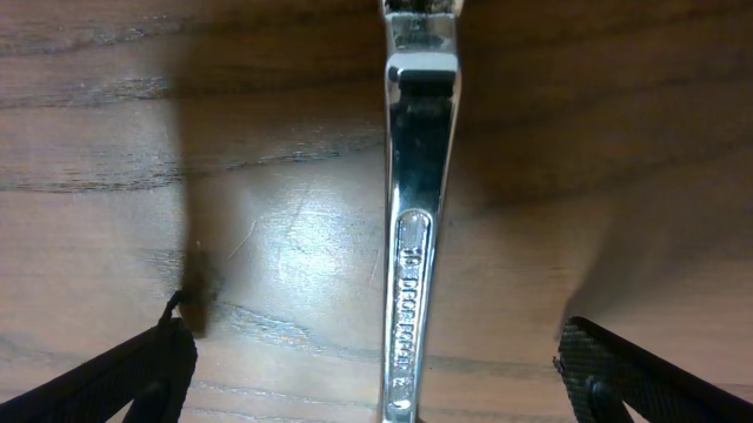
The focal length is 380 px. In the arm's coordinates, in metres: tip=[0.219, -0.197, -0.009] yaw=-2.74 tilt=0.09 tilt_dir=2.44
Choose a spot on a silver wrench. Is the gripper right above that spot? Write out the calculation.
Silver wrench: pixel (421, 72)
Spot straight below the gripper: (371, 333)
Offset right in the image ≈ 0.007 m
Offset up in the image ≈ 0.068 m
Image right, in the arm's axes = (cos(yaw), sin(yaw)) = (cos(-2.74), sin(-2.74)) = (-0.920, -0.391)
Image up, in the arm's axes = (-sin(yaw), cos(yaw)) = (0.391, -0.920)
Move = offset right · image right + offset up · image up = 0.007 · (-0.920, -0.391) + 0.068 · (0.391, -0.920) = (0.020, -0.065) m
Target = tip + move = (0.219, -0.197) + (0.020, -0.065) = (0.239, -0.262) m
Length of the move = √(0.020² + (-0.065)²) = 0.068 m
Lined up (within 0.02 m)? 0.068 ≥ 0.02, so no
